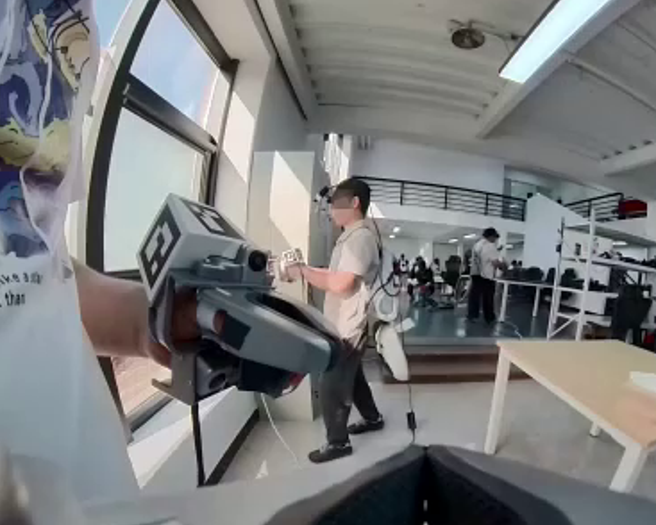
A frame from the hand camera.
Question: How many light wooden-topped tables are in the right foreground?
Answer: Just one

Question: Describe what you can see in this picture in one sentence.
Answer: In a bright indoor space with large windows and a railed upper level, a hand holds a grey gripper-like device with black-and-white markers, while a person in a light shirt and dark trousers stands beyond it and others are in the background near tables and shelving.

Question: quick q: the point at x=453, y=377 farther from cam than the point at x=651, y=390? Write 1 for yes and 0 for no.
Answer: 1

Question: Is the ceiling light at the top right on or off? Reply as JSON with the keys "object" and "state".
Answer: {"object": "ceiling light", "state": "on"}

